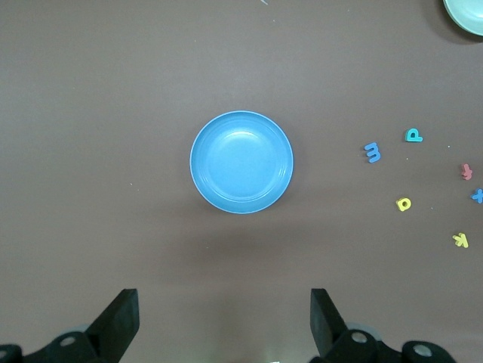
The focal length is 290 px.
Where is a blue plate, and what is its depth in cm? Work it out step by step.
Pixel: (242, 156)
Edge pixels: (205, 125), (278, 198)
Size in the image = sqrt((278 - 205)^2 + (198 - 125)^2) = 103 px
Actual size: about 19.6 cm
Depth = focal length * actual size / size in the image = 290 * 19.6 / 103 = 55.2 cm
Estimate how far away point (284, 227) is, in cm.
60.7
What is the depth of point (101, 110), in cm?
56.3
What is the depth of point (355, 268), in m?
0.623
